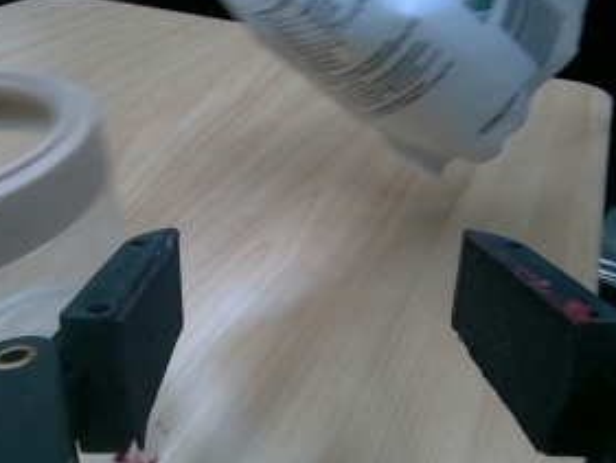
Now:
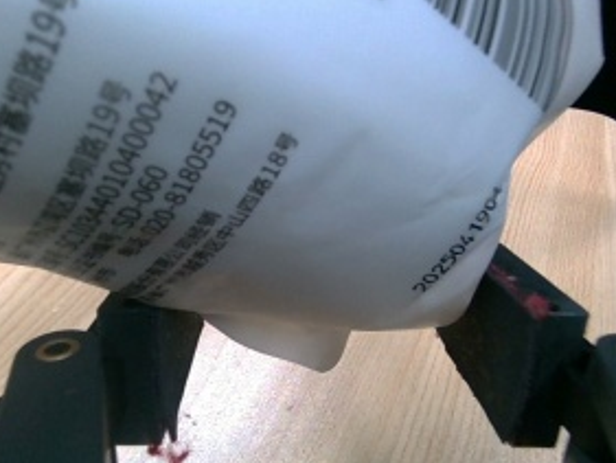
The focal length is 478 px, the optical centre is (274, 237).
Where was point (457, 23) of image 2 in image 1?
out of view
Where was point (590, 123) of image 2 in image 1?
[581, 94]
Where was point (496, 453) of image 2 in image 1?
hidden
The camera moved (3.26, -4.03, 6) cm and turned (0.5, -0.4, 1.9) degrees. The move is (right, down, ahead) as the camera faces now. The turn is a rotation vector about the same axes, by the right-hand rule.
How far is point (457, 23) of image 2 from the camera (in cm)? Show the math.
In image 1: out of view, so can't triangulate
Estimated depth ≈ 5.6 cm
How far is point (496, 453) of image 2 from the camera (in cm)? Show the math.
In image 1: hidden, so can't triangulate
Estimated depth ≈ 13.7 cm
